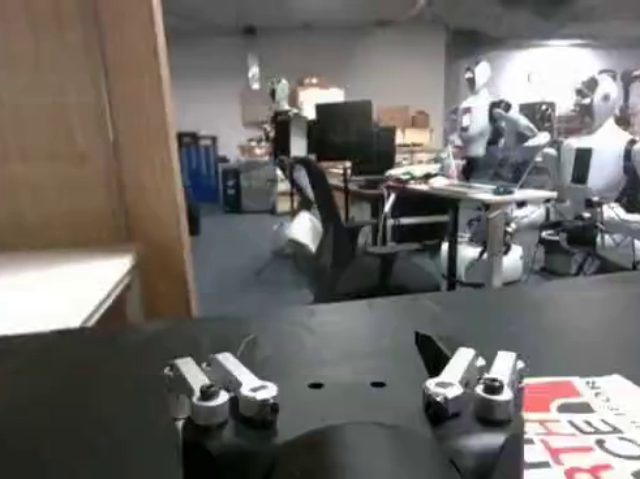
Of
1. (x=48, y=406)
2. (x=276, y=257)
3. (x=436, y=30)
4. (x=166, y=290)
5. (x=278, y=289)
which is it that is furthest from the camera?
(x=436, y=30)

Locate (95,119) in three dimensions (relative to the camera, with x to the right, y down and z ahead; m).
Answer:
(-0.665, -0.357, 1.265)

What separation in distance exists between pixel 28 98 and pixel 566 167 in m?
2.16

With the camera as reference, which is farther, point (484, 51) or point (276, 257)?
point (484, 51)

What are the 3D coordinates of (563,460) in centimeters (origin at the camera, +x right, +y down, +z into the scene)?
(16.6, 15.0, 29.1)

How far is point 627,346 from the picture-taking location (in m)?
0.49

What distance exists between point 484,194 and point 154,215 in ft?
4.28

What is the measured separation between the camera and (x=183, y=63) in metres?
6.72

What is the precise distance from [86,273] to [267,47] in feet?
21.50

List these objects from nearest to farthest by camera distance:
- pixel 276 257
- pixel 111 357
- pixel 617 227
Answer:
1. pixel 111 357
2. pixel 617 227
3. pixel 276 257

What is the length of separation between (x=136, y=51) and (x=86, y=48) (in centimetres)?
33.0

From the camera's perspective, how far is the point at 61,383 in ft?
1.51

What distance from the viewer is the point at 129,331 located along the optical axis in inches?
23.11

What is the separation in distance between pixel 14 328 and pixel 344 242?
4.003 ft

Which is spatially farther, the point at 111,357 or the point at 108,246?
the point at 108,246

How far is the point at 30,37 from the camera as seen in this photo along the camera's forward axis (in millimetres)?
1165

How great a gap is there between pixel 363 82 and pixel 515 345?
6868 mm

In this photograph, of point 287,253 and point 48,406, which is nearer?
point 48,406

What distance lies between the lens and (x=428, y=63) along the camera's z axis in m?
6.79

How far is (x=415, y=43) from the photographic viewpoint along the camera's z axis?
6.71 meters

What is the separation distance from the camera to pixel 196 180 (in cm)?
708.5

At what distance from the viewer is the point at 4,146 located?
1205mm

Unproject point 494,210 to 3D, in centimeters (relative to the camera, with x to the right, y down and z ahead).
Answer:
(71.1, -11.9, 175.1)
